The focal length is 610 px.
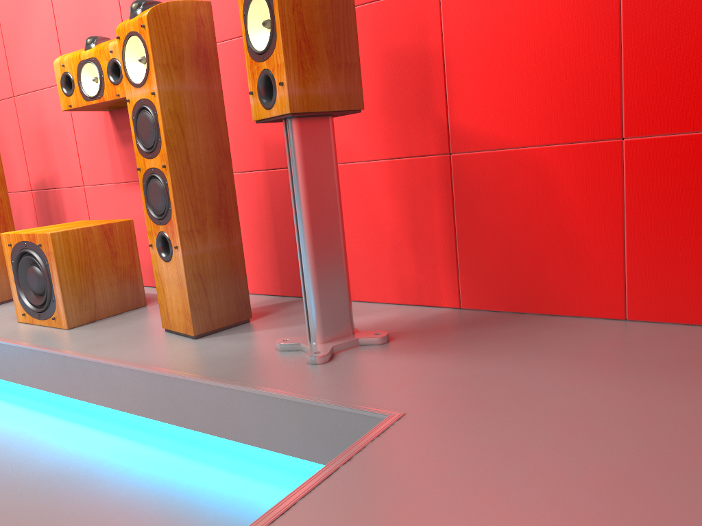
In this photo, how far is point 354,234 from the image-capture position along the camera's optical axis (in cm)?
216

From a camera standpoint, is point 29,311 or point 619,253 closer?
point 619,253

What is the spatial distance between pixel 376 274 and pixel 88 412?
3.60ft

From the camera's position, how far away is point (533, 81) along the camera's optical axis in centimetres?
171

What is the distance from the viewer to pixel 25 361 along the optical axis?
6.80 ft

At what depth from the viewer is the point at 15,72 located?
3.18 meters

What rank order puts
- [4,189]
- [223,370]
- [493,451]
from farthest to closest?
[4,189] > [223,370] > [493,451]

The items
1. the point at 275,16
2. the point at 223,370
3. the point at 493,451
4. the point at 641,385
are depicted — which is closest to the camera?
the point at 493,451

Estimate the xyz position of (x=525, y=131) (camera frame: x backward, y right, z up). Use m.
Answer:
(-1.75, 0.50, 0.38)

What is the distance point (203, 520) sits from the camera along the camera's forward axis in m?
1.38

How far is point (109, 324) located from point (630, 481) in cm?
186

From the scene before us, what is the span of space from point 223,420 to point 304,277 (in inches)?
16.8

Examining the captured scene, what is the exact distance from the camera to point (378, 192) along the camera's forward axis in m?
2.07

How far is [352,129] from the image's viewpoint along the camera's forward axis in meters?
2.08

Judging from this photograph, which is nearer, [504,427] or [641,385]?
[504,427]

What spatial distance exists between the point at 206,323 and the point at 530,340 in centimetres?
100

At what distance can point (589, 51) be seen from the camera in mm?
1613

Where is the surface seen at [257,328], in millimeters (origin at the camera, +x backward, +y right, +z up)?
(-1992, -307, -215)

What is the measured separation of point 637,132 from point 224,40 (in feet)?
5.00

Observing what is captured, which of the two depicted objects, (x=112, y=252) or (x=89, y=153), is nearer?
(x=112, y=252)

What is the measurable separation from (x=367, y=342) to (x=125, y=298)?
3.87ft

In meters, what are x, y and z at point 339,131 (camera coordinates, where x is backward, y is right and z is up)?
(-2.11, -0.04, 0.46)

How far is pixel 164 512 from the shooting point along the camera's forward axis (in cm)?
142
